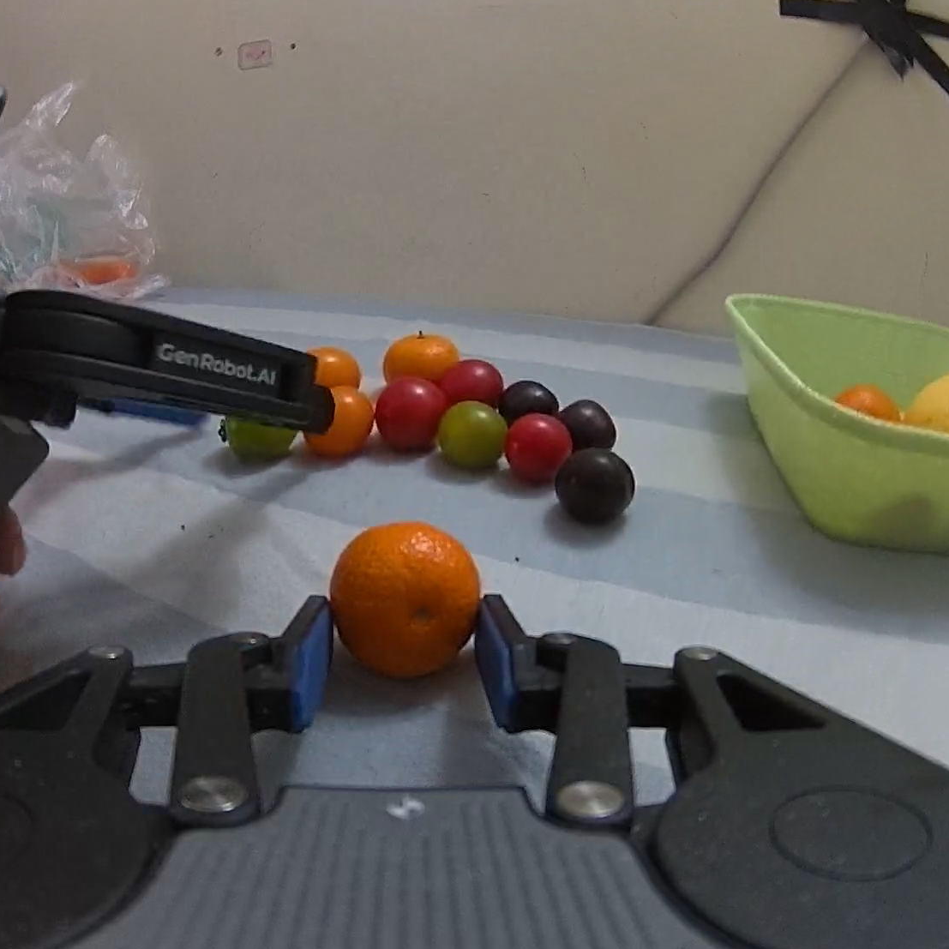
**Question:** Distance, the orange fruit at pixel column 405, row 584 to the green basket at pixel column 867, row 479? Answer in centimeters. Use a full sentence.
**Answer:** From the orange fruit at pixel column 405, row 584 to the green basket at pixel column 867, row 479 it is 16.0 cm.

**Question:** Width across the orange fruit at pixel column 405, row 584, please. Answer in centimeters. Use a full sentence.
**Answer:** The orange fruit at pixel column 405, row 584 is approximately 3.2 cm in width.

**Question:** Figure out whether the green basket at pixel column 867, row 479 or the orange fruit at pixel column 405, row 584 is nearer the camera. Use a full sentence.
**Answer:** Of the orange fruit at pixel column 405, row 584 and the green basket at pixel column 867, row 479, nearest the camera position is the orange fruit.

